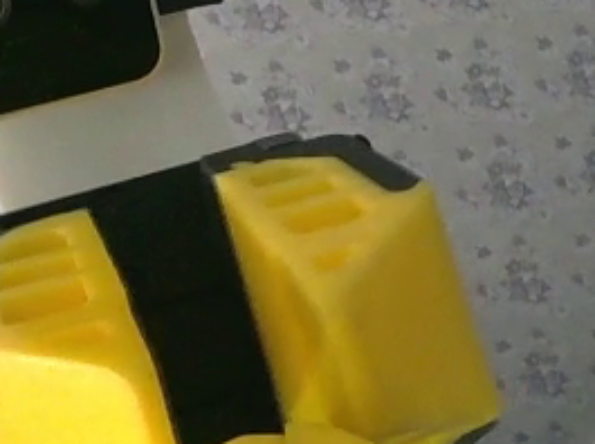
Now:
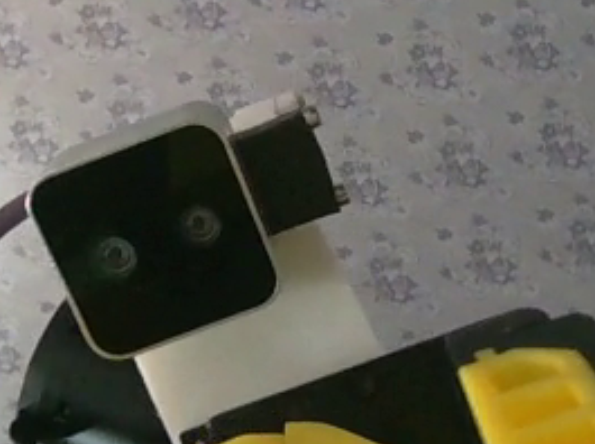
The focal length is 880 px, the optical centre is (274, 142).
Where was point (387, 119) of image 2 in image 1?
[315, 47]
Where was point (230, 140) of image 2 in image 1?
moved
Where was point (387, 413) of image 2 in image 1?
moved
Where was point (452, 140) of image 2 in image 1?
[378, 72]
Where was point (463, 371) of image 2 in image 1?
moved
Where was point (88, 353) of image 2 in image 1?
moved
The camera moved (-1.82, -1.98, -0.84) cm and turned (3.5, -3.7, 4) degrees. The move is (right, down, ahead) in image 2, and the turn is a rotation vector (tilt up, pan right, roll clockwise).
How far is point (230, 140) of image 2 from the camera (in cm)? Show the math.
In image 1: it moved, so can't triangulate
Depth by eye ≈ 17.7 cm
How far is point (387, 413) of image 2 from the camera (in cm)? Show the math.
In image 1: it moved, so can't triangulate
Depth by eye ≈ 17.3 cm
